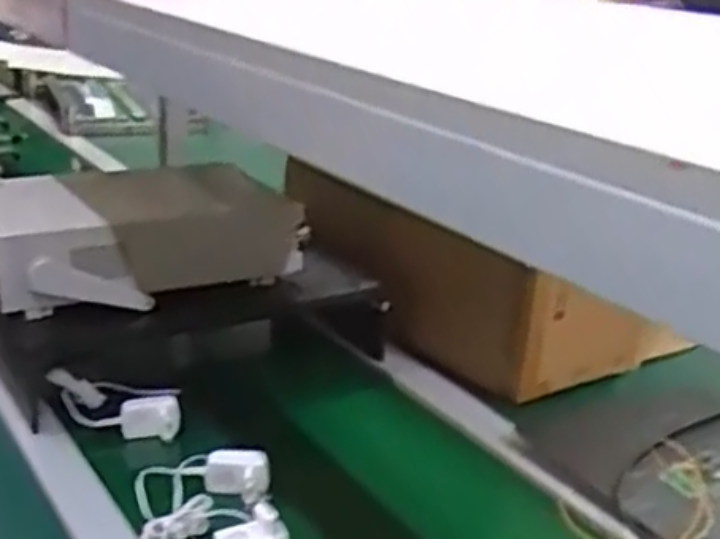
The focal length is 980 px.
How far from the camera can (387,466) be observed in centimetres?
118.5

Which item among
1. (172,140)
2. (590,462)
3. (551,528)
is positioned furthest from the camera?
(172,140)

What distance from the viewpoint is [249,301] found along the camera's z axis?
1118mm

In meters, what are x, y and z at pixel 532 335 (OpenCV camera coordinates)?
(0.192, 0.076, 1.127)

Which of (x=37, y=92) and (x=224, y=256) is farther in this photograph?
(x=37, y=92)

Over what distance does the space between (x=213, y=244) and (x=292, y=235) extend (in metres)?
0.098

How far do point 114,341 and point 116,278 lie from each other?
0.234 ft

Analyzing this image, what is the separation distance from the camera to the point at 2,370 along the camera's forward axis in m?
1.096

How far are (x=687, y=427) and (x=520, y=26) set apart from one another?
0.488 meters

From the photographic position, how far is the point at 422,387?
1175 millimetres

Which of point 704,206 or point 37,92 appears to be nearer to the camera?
point 704,206

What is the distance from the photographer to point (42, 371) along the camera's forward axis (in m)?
1.080

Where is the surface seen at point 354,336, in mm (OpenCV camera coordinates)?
(-8, 84, 1215)

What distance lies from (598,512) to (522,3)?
0.472m

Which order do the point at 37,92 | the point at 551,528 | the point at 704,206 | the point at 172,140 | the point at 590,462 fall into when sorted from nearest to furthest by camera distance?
the point at 704,206 < the point at 590,462 < the point at 551,528 < the point at 172,140 < the point at 37,92

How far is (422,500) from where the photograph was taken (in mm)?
1205

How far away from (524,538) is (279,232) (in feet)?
1.583

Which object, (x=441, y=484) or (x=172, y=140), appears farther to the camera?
(x=172, y=140)

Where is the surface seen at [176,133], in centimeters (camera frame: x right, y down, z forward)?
(-27.5, -20.2, 146.8)

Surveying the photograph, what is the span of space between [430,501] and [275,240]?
37.7 cm

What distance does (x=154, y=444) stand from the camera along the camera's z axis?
3.384ft

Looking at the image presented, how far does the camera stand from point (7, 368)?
43.14 inches

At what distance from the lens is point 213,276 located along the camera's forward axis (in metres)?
1.116
